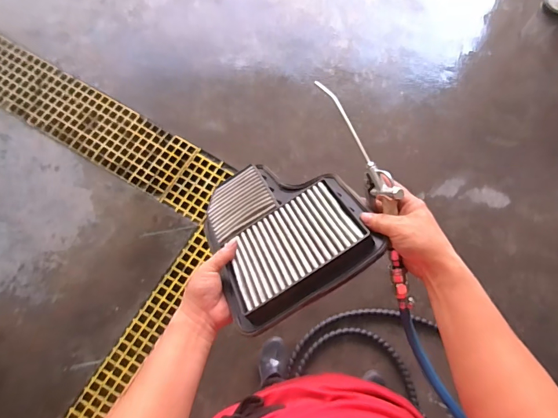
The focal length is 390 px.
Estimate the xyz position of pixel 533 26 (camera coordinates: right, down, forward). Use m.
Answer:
(1.337, -0.956, 1.944)

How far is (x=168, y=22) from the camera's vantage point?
2.035 metres

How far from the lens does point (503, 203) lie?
62.93 inches

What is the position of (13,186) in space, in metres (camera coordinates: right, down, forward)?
(-1.067, -0.093, 1.697)

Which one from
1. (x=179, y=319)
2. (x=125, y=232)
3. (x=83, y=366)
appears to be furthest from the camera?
(x=125, y=232)

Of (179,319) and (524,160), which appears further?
(524,160)

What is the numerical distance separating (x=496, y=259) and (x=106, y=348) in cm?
155.6

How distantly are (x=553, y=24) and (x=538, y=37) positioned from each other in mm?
90

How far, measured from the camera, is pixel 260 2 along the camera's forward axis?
6.523ft

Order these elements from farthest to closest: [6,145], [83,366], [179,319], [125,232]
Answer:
[6,145]
[125,232]
[83,366]
[179,319]

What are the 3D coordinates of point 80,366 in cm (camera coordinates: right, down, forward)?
(-70.7, 56.7, 148.1)

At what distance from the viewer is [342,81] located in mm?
1781

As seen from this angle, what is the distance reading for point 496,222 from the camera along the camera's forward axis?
1584mm

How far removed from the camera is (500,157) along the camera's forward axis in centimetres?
164.5

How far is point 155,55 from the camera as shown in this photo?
1977 millimetres

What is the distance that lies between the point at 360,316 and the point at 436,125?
0.918 metres

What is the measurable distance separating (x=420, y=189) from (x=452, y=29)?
87.9 centimetres

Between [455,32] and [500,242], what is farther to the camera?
[455,32]

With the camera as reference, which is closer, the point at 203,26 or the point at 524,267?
the point at 524,267

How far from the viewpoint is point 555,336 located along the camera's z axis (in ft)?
4.858

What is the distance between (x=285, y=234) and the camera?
55.8 cm

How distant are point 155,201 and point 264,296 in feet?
4.157

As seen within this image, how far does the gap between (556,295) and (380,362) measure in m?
0.800
